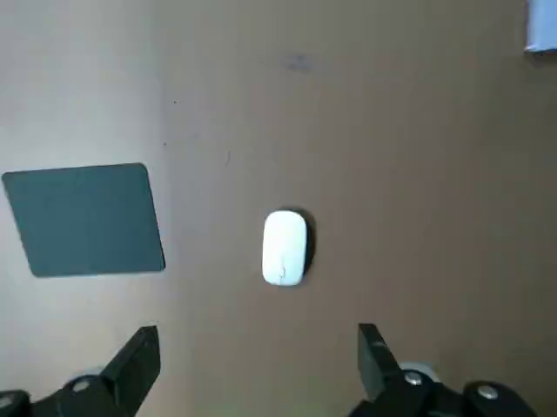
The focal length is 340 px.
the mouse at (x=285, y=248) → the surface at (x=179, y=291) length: 7 in
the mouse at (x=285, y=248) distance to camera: 18 in
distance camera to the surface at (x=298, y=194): 18 in
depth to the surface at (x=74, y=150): 18 in
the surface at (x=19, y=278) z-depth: 20 in
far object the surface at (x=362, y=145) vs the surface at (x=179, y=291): The surface at (x=179, y=291)
